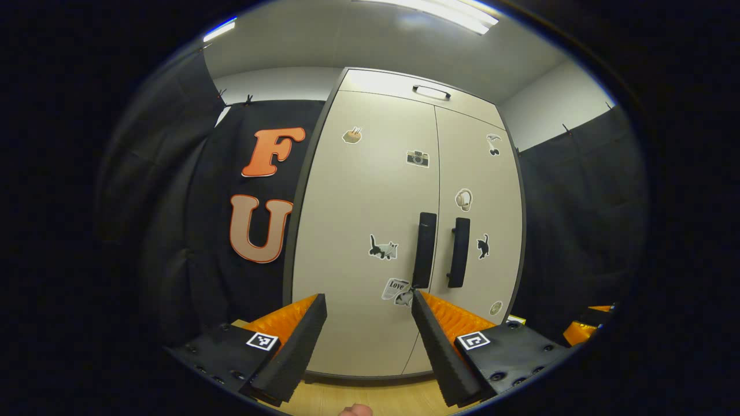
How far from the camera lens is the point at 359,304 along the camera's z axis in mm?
294

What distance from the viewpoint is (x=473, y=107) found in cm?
39.9

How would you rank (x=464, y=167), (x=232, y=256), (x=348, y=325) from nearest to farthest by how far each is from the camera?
(x=348, y=325) < (x=464, y=167) < (x=232, y=256)

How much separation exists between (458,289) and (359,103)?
516 mm

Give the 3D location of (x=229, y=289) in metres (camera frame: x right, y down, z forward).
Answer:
(-0.679, 0.430, 0.631)

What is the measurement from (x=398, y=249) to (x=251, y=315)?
2.825 feet

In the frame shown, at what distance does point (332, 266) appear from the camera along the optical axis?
302 millimetres

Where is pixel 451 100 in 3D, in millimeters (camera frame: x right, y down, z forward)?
(239, -366, 403)

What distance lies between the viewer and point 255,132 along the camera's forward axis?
0.775 metres

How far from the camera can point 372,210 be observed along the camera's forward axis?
323 millimetres

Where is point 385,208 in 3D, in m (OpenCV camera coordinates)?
(0.030, -0.007, 0.326)

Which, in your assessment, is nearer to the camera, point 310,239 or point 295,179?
point 310,239

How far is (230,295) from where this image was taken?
2.062 feet

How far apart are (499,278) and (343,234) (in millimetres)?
364

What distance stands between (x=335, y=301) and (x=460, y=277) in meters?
0.229

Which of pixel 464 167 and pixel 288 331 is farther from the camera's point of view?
pixel 464 167

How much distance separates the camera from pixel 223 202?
67.7 centimetres

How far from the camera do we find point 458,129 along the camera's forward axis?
0.370 meters

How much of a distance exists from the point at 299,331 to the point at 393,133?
397 mm

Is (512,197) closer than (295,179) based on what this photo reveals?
Yes

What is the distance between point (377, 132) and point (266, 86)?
1.312m

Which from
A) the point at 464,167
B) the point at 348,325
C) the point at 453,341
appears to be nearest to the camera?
the point at 453,341

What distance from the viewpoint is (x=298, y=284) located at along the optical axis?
0.951ft
